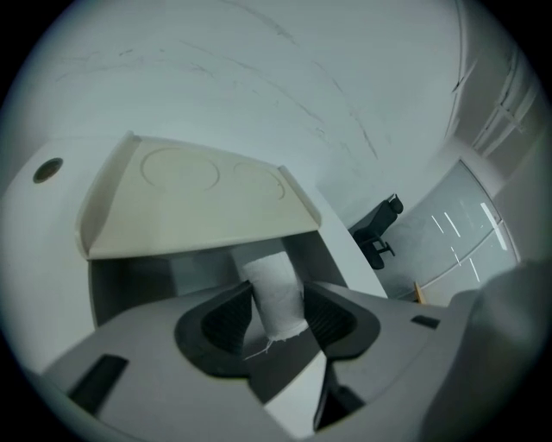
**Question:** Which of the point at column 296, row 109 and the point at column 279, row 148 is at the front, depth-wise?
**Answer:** point at column 296, row 109

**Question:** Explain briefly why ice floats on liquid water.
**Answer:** Ice floats because it is less dense than liquid water.

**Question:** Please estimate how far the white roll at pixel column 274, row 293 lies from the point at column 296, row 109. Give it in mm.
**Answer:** 361

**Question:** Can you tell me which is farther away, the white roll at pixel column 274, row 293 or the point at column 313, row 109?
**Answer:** point at column 313, row 109

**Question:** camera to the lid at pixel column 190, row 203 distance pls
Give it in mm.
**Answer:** 89

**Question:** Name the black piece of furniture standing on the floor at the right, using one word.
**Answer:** Chair

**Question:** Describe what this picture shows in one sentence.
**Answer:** A gripper with black finger pads holds a white roll over an open container with a cream lid on a white table, with an office chair in the background.

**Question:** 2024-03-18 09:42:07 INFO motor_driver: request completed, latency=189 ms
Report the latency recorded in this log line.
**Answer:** The recorded latency is 189 ms.

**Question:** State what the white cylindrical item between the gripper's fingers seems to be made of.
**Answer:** Soft paper or fabric

